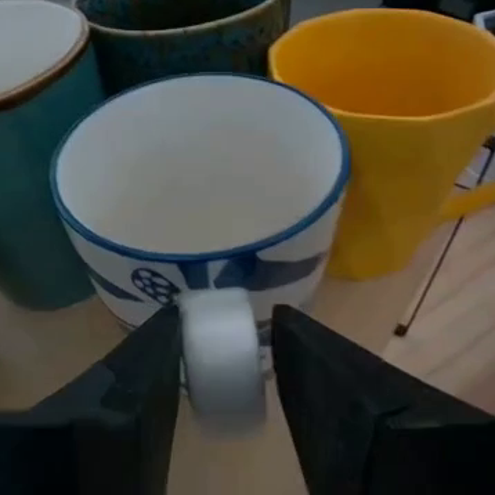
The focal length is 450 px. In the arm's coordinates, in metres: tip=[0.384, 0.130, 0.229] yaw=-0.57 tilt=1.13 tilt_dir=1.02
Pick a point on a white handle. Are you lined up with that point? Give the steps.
White handle: at (220, 336)
Spot straight below the gripper: (232, 328)
Offset right in the picture: about -0.003 m
Offset up in the picture: about -0.008 m
Picture right, in the arm's axes = (cos(yaw), sin(yaw)) = (cos(-0.57), sin(-0.57)) = (0.842, -0.540)
Picture up, in the arm's axes = (-sin(yaw), cos(yaw)) = (0.540, 0.842)
Move = offset right * picture right + offset up * picture up = -0.003 * (0.842, -0.540) + (-0.008) * (0.540, 0.842) = (-0.007, -0.005) m
New position = tip + move = (0.384, 0.130) + (-0.007, -0.005) = (0.377, 0.125) m
Length of the move = sqrt((-0.007)^2 + (-0.005)^2) = 0.009 m
Lined up (within 0.02 m)? 0.009 < 0.02, so yes
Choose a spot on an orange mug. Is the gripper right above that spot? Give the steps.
Orange mug: at (407, 72)
Spot straight below the gripper: (232, 328)
Offset right in the picture: about 0.089 m
Offset up in the picture: about 0.135 m
Picture right, in the arm's axes = (cos(yaw), sin(yaw)) = (cos(-0.57), sin(-0.57)) = (0.842, -0.540)
Picture up, in the arm's axes = (-sin(yaw), cos(yaw)) = (0.540, 0.842)
Move = offset right * picture right + offset up * picture up = 0.089 * (0.842, -0.540) + 0.135 * (0.540, 0.842) = (0.148, 0.066) m
New position = tip + move = (0.384, 0.130) + (0.148, 0.066) = (0.532, 0.196) m
Length of the move = sqrt(0.148^2 + 0.066^2) = 0.162 m
Lined up (within 0.02 m)? 0.162 >= 0.02, so no
